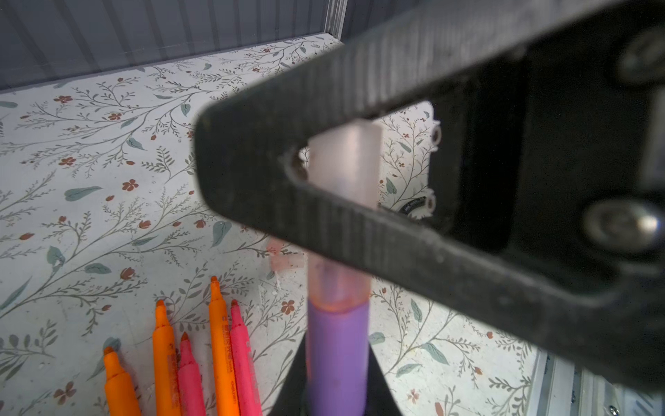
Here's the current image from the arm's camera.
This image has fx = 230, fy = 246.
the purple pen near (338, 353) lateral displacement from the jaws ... 0.1 centimetres right
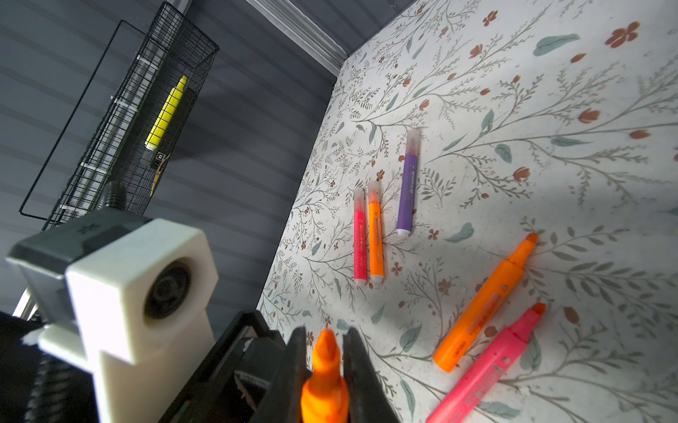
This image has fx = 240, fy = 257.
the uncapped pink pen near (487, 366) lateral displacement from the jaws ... 10.8 centimetres right
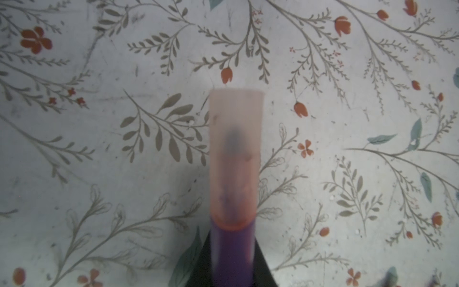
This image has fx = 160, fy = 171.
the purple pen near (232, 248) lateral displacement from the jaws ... 0.1 centimetres right
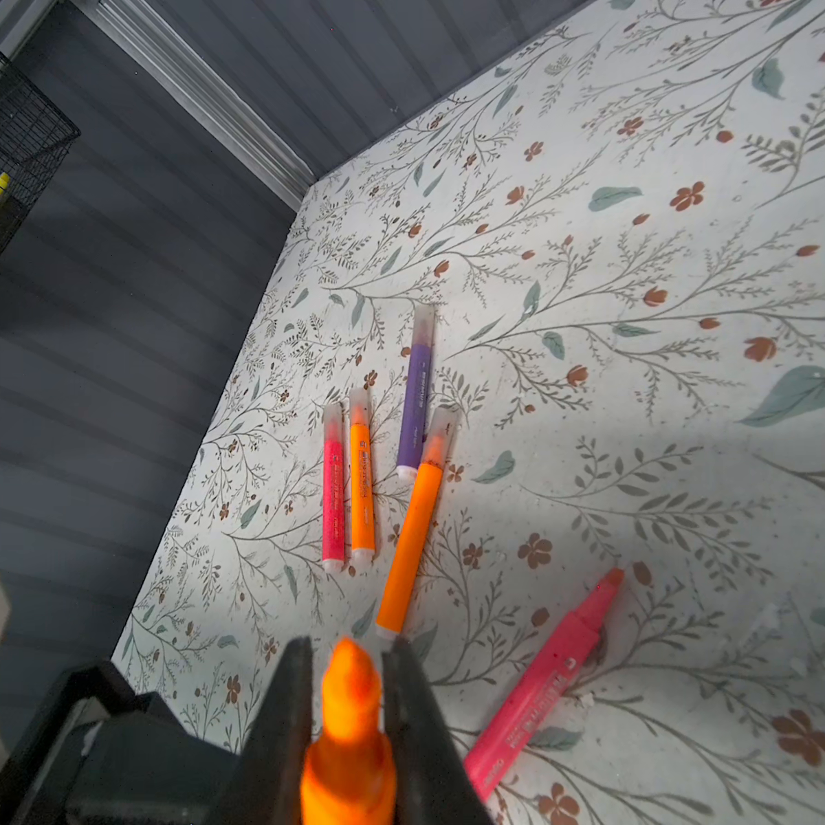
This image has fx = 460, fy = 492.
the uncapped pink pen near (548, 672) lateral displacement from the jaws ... 8.1 centimetres right
